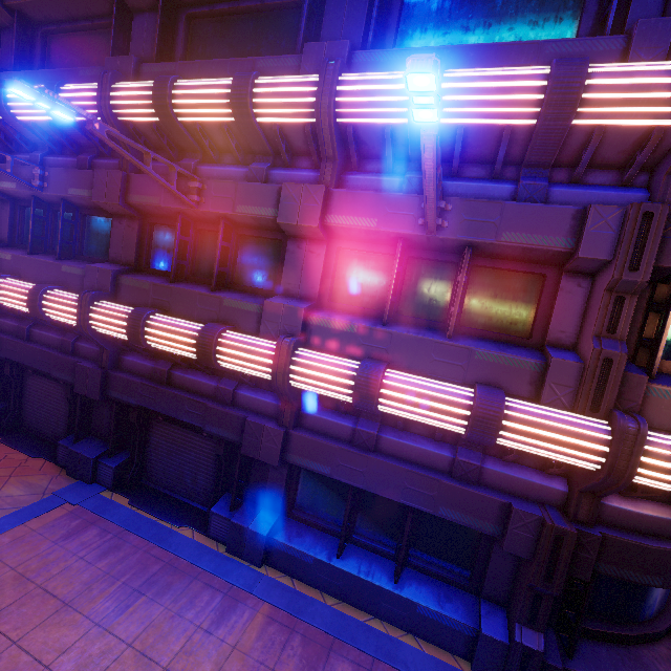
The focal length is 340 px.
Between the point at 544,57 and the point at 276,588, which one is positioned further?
the point at 276,588

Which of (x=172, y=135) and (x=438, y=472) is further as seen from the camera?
(x=172, y=135)

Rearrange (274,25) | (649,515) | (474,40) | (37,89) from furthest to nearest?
1. (274,25)
2. (474,40)
3. (649,515)
4. (37,89)

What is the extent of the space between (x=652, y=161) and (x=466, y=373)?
407 cm

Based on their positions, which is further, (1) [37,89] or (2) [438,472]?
(2) [438,472]

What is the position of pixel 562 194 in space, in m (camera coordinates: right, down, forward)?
(3.56, -2.21, 5.26)

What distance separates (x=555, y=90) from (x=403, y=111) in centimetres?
204

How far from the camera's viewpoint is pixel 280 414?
22.2 ft

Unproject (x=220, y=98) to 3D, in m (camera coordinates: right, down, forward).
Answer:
(-2.13, -4.40, 6.22)

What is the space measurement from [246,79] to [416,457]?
7.44 metres

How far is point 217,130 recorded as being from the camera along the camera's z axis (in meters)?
6.80

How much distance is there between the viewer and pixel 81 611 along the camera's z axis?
18.0ft

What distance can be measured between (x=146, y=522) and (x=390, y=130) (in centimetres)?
943

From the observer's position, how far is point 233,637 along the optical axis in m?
5.50

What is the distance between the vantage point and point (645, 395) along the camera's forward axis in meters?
4.82

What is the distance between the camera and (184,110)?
6.57 m

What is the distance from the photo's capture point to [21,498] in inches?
301

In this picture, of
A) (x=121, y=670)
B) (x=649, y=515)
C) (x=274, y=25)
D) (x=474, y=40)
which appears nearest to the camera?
(x=121, y=670)

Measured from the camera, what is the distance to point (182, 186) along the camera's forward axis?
285 inches

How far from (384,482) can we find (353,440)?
917mm

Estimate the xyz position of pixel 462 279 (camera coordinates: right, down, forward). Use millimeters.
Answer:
(2148, -946, 5656)

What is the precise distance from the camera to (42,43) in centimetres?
928

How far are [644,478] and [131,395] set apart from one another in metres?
9.68
